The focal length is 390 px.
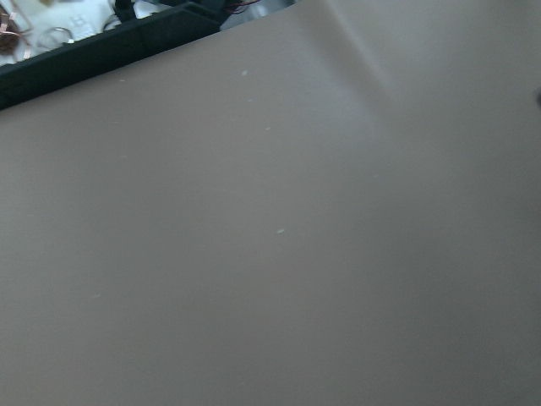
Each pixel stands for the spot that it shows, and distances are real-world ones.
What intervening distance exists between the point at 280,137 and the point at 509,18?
1.270ft

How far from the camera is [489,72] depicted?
1.748 ft

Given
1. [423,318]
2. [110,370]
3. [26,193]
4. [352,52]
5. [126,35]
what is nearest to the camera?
[110,370]

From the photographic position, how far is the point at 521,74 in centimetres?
53.3

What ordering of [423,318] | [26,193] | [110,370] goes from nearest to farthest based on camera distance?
1. [110,370]
2. [423,318]
3. [26,193]

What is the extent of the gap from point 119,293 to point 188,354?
0.330 ft

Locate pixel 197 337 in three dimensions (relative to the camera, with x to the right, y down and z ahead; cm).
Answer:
(-7.7, 14.0, 41.5)

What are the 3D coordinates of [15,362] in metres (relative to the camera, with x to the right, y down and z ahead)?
(-0.262, 0.162, 0.402)

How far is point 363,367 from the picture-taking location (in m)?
0.41

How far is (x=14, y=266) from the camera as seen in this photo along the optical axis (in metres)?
0.43

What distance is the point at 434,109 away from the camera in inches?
20.16

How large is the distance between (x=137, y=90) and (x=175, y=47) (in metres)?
0.09

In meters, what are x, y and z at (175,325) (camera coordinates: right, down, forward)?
(-0.101, 0.127, 0.418)

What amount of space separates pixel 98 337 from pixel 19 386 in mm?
87

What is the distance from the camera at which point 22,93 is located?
1.623 feet

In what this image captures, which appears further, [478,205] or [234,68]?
[234,68]

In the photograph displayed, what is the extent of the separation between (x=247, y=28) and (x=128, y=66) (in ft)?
0.56

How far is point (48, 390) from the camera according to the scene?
1.294 feet

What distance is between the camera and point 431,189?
0.48 metres

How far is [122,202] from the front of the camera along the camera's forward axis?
1.512ft

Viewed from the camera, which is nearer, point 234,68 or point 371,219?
point 371,219

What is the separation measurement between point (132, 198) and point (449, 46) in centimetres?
46.9

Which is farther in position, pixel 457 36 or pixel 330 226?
pixel 457 36
